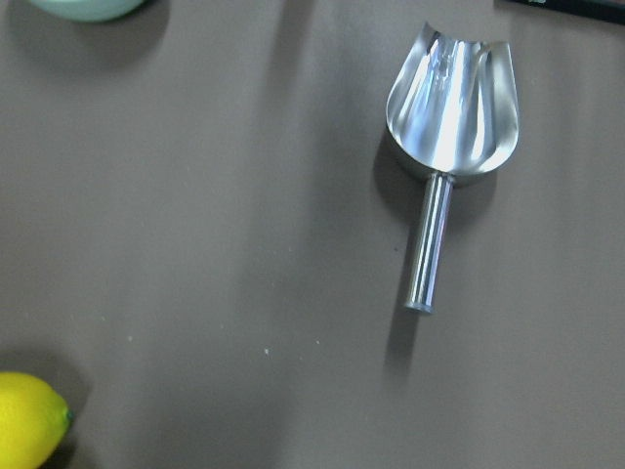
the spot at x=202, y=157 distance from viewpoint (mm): 356
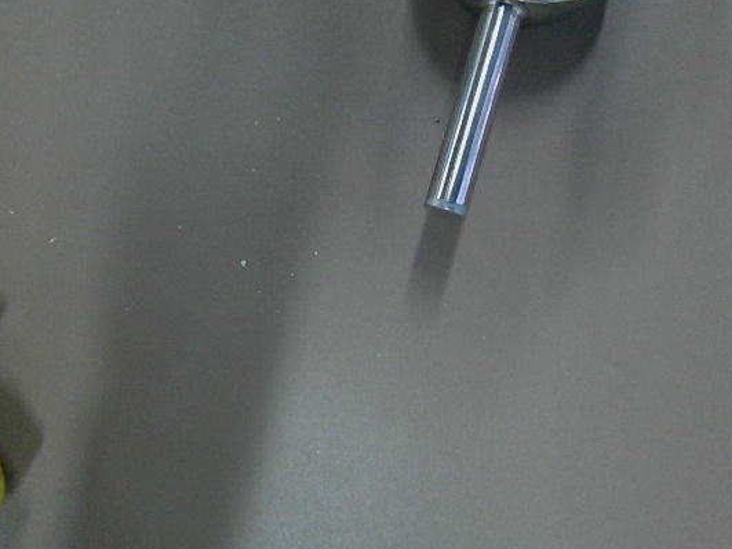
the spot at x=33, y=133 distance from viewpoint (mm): 329
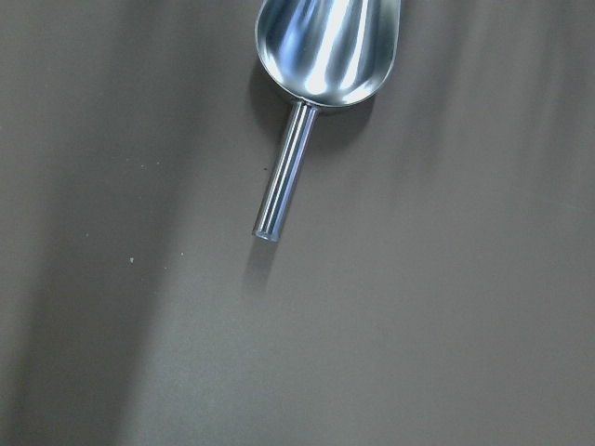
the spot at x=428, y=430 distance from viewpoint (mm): 357
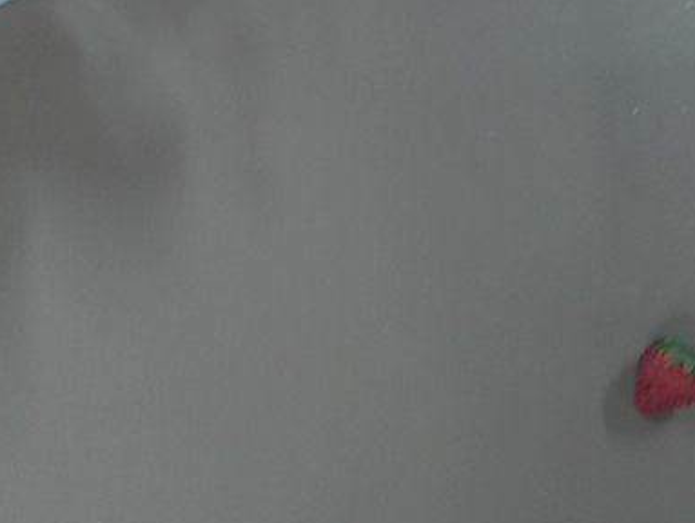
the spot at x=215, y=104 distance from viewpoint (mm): 412
